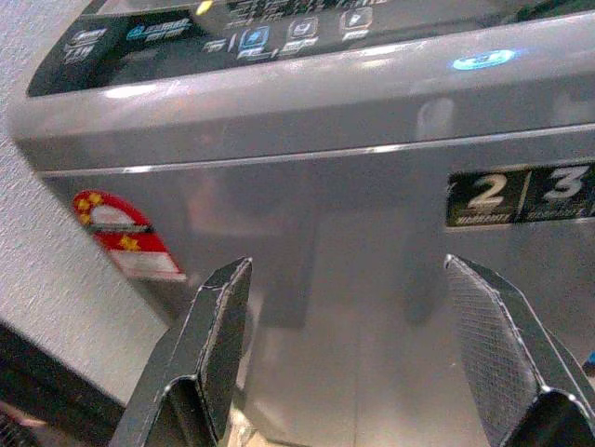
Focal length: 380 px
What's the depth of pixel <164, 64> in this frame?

0.252 m

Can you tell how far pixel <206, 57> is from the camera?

0.243 m

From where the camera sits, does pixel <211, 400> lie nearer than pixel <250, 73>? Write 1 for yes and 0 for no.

1

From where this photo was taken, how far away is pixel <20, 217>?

0.450 m

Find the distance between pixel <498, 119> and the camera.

0.202 m

